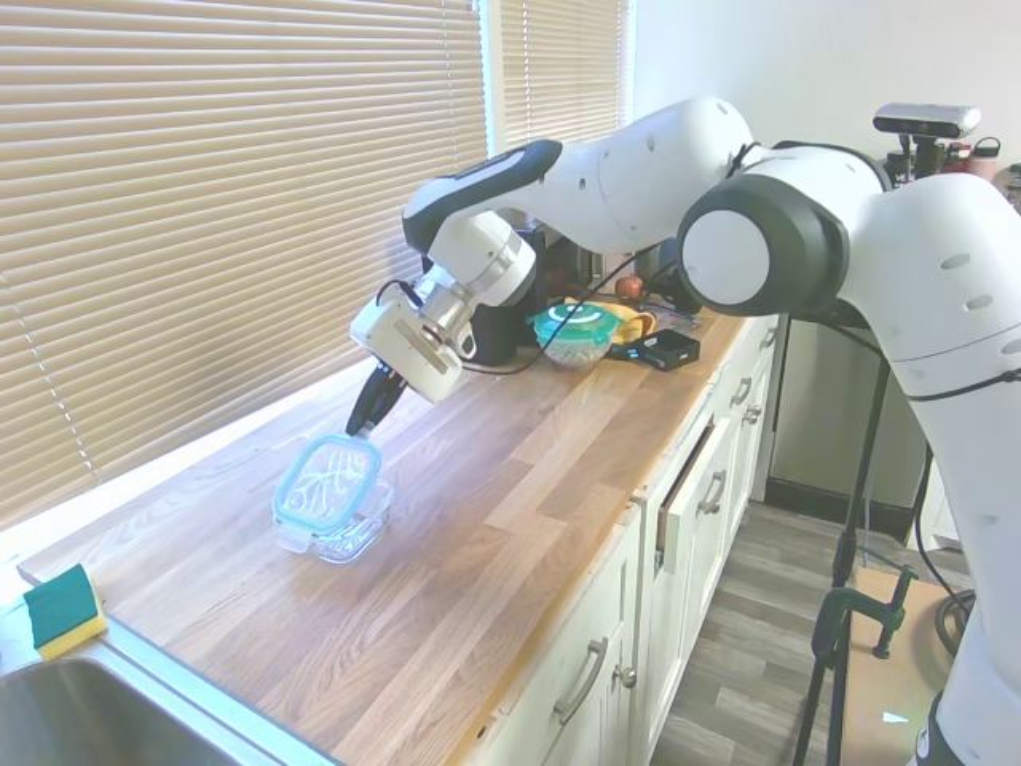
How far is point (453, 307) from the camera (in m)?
0.83
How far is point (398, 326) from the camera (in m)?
0.80
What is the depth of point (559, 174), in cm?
60.1
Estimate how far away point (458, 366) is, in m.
0.91
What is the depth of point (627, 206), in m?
0.57
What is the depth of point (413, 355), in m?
0.84
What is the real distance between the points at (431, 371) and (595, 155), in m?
0.40
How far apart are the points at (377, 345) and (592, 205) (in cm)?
33.1
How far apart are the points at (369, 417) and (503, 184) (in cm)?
35.7
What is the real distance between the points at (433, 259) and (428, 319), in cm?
9.8
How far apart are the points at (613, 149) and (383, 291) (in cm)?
33.7
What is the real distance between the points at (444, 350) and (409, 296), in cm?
10.0
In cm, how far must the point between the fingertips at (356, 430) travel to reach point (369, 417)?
2.6
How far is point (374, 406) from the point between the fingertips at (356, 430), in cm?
4.1
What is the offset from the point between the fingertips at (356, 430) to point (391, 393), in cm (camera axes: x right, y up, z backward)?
4.4, 4.8, -1.0
